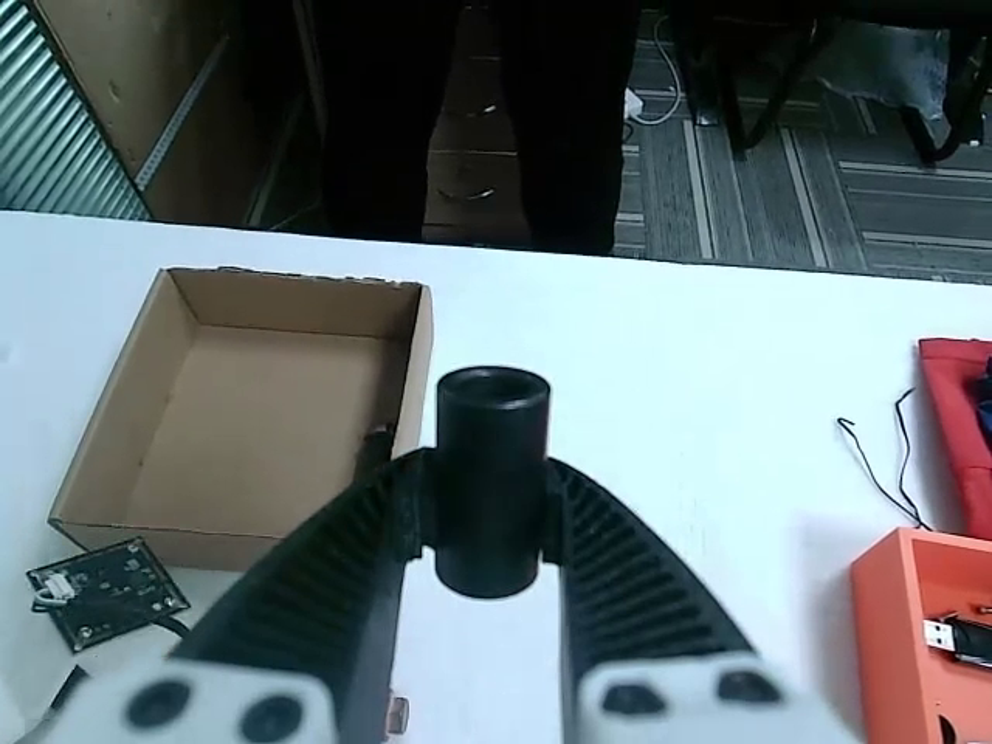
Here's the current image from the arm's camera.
camera-to-upright black sleeve distance:
13.4 cm
max dimension of the upright black sleeve:
4.8 cm
the upright black sleeve width across:
2.4 cm
